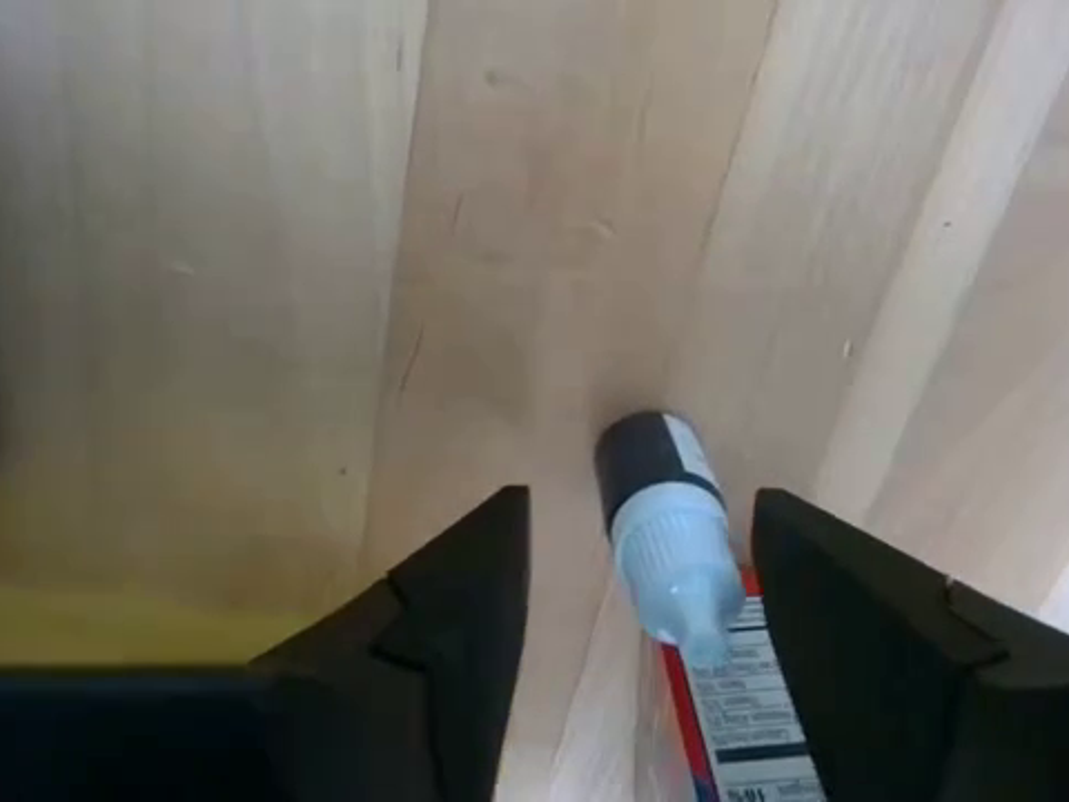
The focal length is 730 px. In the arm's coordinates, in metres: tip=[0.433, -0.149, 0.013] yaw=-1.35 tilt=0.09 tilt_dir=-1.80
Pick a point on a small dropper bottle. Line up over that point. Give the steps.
Small dropper bottle: pixel (669, 535)
Going straight down, the gripper lands at: (652, 521)
Error right in the picture: about 0.001 m
Error up in the picture: about 0.004 m
Picture right, in the arm's axes = (cos(yaw), sin(yaw)) = (cos(-1.35), sin(-1.35)) = (0.219, -0.976)
Picture up, in the arm's axes = (-sin(yaw), cos(yaw)) = (0.976, 0.219)
Move = error right * picture right + error up * picture up = 0.001 * (0.219, -0.976) + 0.004 * (0.976, 0.219) = (0.004, 0.000) m
New position = tip + move = (0.433, -0.149) + (0.004, 0.000) = (0.437, -0.149) m
Distance to move = sqrt(0.004^2 + 0.000^2) = 0.004 m
Lined up before moving (within 0.02 m)? 0.004 < 0.02, so yes
